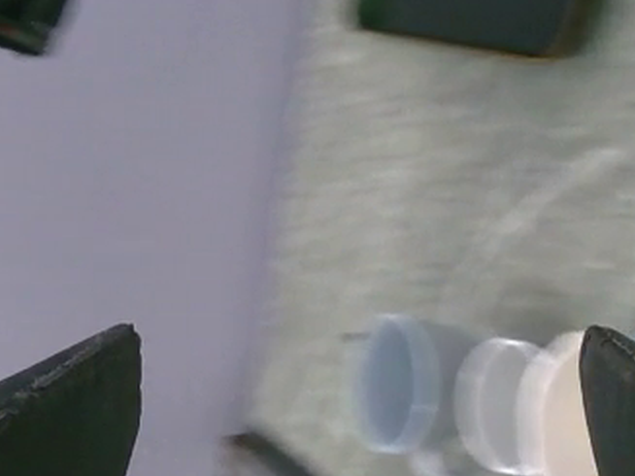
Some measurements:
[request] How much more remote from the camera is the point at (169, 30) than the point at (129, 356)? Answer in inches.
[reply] 27.0
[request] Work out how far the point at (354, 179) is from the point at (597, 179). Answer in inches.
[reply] 11.9
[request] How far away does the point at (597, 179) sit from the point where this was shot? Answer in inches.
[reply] 18.1
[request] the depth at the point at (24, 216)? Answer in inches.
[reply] 30.8
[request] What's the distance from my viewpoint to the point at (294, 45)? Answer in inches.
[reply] 35.1
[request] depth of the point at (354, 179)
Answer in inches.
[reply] 28.6
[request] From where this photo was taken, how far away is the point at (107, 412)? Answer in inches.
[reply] 5.2
